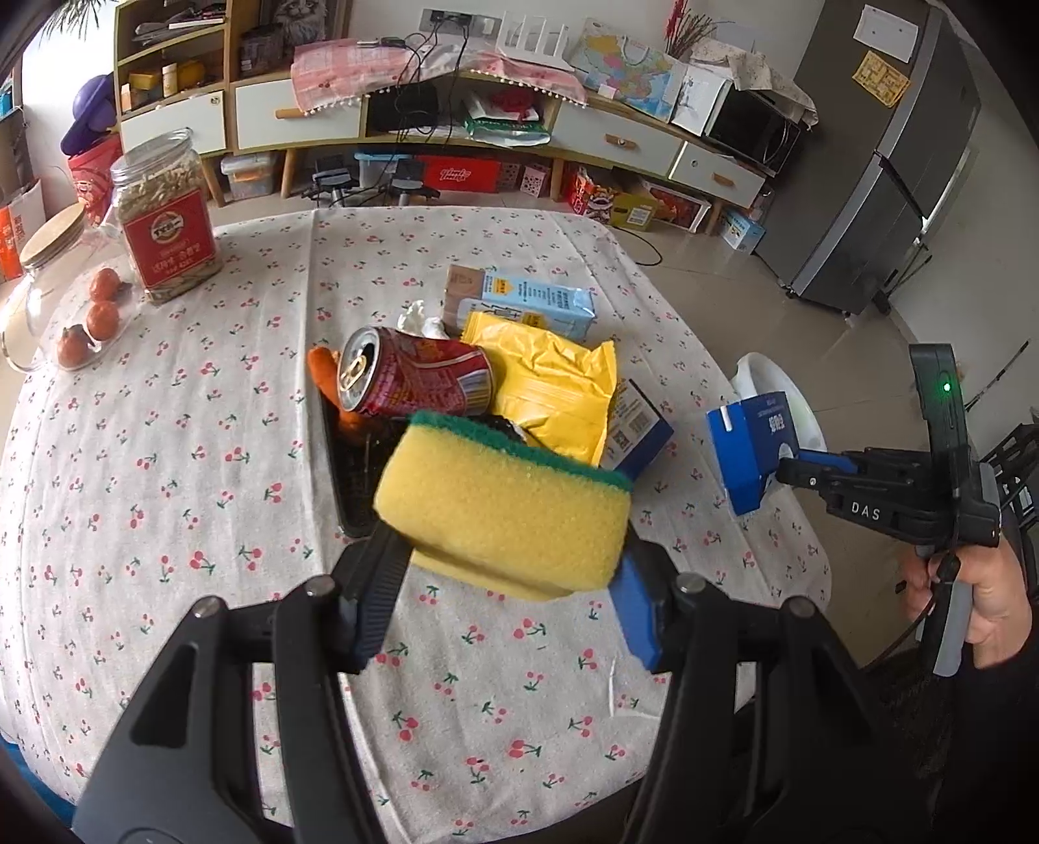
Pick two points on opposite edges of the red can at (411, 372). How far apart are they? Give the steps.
Actual size ≈ 9.1 cm
Endpoints: (337, 369), (492, 376)
Size in the image = sqrt((492 - 337)^2 + (376 - 369)^2) = 155 px
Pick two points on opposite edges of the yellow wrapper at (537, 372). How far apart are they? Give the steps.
Actual size ≈ 6.3 cm
Endpoints: (524, 433), (547, 330)
Size in the image = sqrt((547 - 524)^2 + (433 - 330)^2) = 106 px
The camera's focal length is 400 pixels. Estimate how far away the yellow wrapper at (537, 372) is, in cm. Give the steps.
Distance from the camera = focal length * actual size / size in the image = 400 * 6.3 / 106 = 23.8 cm
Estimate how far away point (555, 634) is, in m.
0.20
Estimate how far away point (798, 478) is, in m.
0.20
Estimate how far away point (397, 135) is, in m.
0.89
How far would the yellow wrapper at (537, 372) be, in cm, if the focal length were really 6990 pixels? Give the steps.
Distance from the camera = focal length * actual size / size in the image = 6990 * 6.3 / 106 = 415.4 cm
